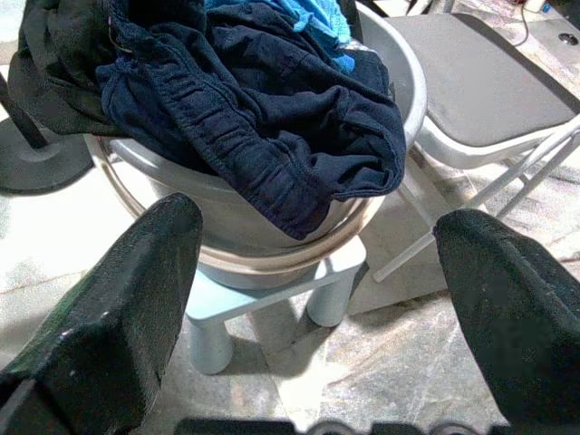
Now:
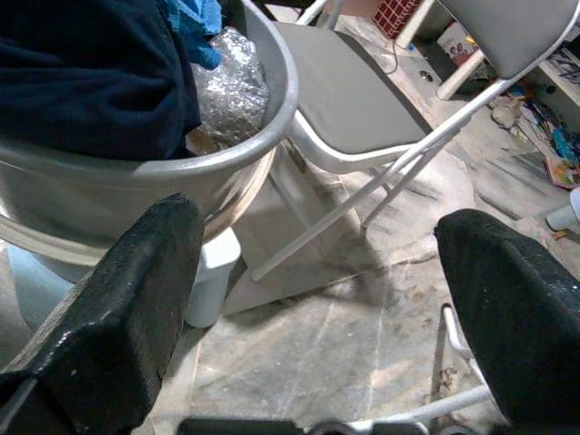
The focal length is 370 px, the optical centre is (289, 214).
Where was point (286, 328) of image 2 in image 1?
[413, 330]
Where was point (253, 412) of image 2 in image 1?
[380, 413]
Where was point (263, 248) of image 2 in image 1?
[383, 248]
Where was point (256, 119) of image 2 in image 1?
hidden
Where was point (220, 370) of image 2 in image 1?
[347, 369]
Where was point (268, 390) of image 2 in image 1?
[397, 393]
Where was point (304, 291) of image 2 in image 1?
[431, 292]
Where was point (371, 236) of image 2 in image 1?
hidden
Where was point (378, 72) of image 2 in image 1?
[504, 47]
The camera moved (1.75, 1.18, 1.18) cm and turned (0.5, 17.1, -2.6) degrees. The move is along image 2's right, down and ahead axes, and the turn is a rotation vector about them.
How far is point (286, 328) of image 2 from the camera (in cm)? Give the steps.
Match in image 1: (413, 330)
Lens distortion: small
Without the rotation = (413, 330) rotated by (-0.5, -17.1, 2.6) degrees = (293, 331)
Parallax in x = 293 - 286 = 7 px, too small to triangulate
Estimated depth ≈ 89.4 cm
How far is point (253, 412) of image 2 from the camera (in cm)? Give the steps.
Match in image 1: (380, 413)
Lens distortion: small
Without the rotation = (380, 413) rotated by (-0.5, -17.1, 2.6) degrees = (259, 414)
Parallax in x = 259 - 253 = 6 px, too small to triangulate
Estimated depth ≈ 76.8 cm
